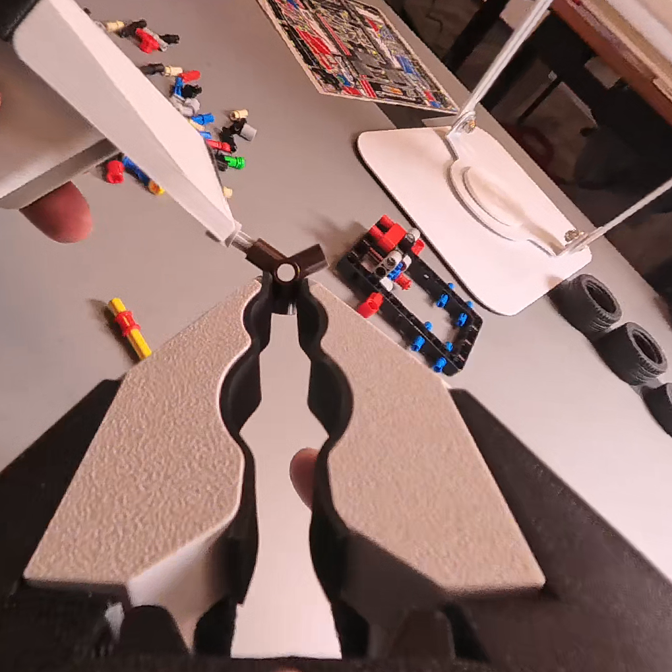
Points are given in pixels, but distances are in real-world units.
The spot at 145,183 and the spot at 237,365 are eighteen centimetres apart.
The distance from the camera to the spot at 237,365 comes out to ten centimetres.
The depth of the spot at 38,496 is seven centimetres.
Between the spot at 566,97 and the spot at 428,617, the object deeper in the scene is the spot at 566,97.
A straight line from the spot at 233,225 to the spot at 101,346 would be eight centimetres long.
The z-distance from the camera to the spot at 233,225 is fourteen centimetres.
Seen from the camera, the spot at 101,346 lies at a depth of nineteen centimetres.
